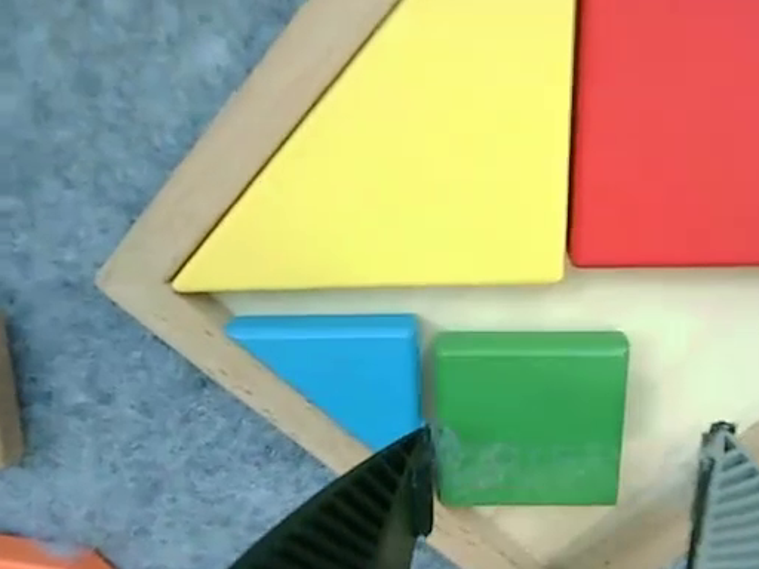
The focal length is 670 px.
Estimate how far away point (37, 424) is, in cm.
14.3
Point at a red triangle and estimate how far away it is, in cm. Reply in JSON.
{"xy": [725, 125], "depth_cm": 10.3}
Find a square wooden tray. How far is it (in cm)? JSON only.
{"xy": [178, 308], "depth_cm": 12.1}
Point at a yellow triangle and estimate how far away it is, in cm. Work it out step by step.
Location: (415, 156)
Opposite edges: (372, 37), (377, 286)
Size in the image = √((377 − 372)² + (286 − 37)²) = 249 px
Real size ≈ 3.9 cm
Depth = focal length × real size ÷ size in the image = 670 × 3.9 ÷ 249 = 10.5 cm
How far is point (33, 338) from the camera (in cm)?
13.5
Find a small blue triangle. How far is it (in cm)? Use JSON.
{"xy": [347, 369], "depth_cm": 12.3}
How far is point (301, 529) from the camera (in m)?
0.10
